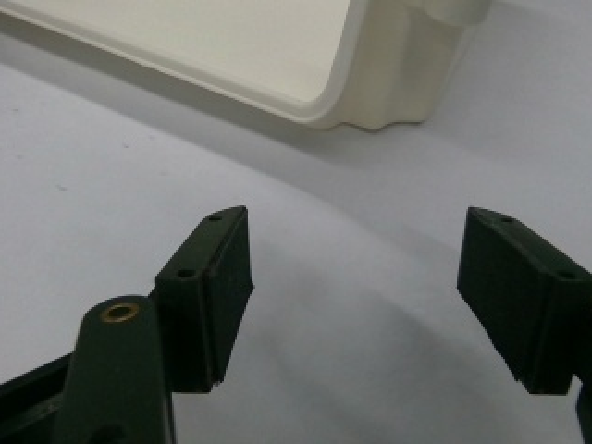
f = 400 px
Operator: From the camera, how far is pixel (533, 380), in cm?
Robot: About 7.1 centimetres
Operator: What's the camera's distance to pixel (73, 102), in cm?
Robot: About 17.3 centimetres
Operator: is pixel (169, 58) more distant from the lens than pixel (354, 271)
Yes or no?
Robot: Yes
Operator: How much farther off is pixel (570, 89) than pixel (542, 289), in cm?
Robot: About 11.7 centimetres
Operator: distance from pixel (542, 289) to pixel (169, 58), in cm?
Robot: About 14.0 centimetres
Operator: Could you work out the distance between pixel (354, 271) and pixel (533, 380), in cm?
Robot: About 6.1 centimetres
